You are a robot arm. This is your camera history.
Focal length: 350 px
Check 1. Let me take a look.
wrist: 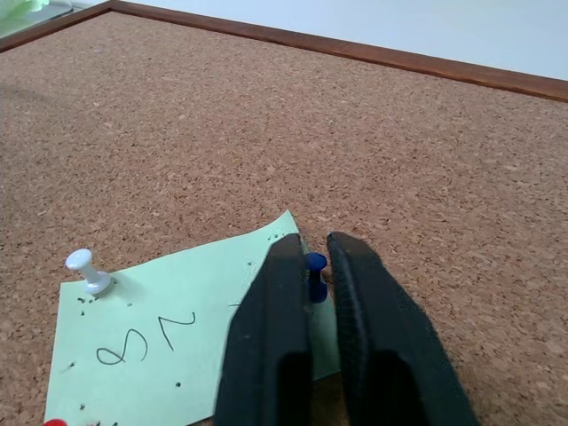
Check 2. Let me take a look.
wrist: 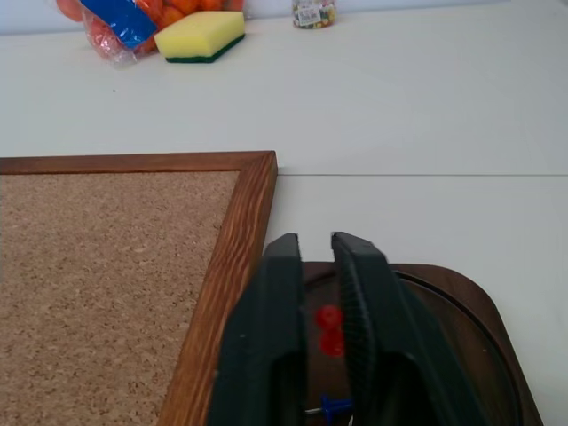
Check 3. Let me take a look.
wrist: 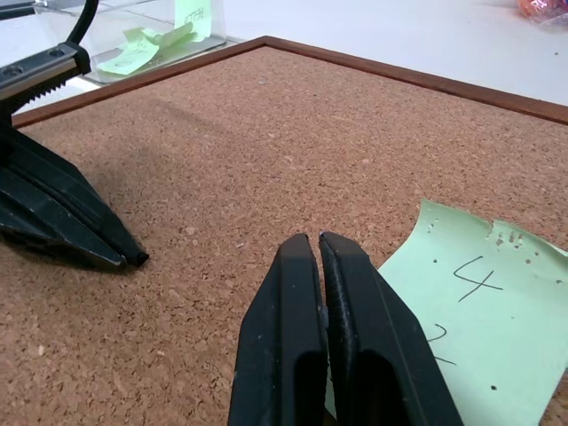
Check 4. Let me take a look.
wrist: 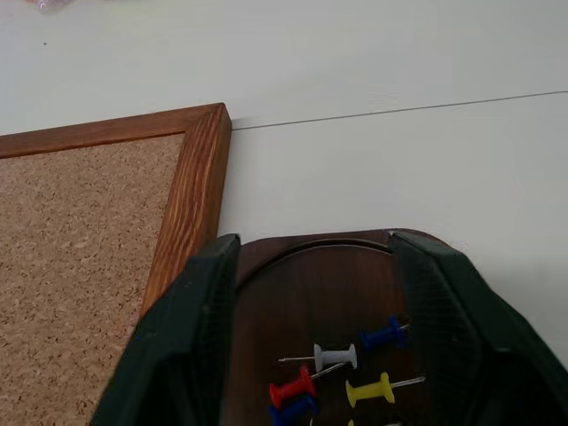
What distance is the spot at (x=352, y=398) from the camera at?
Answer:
Approximately 10.2 cm
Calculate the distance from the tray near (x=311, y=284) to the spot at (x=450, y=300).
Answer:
Approximately 6.4 cm
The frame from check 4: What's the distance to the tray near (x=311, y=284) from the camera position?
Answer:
Approximately 12.6 cm
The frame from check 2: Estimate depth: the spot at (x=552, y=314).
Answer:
Approximately 12.9 cm
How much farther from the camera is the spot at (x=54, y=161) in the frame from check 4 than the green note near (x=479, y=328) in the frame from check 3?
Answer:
9.1 cm
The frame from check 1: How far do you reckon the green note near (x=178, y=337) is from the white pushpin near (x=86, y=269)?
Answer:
Approximately 3.2 cm
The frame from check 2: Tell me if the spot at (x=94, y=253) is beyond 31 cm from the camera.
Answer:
Nope
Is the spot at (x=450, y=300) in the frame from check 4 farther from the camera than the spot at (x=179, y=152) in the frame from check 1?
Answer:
Nope
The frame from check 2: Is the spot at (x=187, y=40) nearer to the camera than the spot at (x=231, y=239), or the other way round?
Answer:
The spot at (x=231, y=239)
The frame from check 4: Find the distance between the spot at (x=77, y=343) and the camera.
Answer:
Approximately 12.4 cm
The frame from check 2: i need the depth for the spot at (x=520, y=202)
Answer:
Approximately 17.5 cm
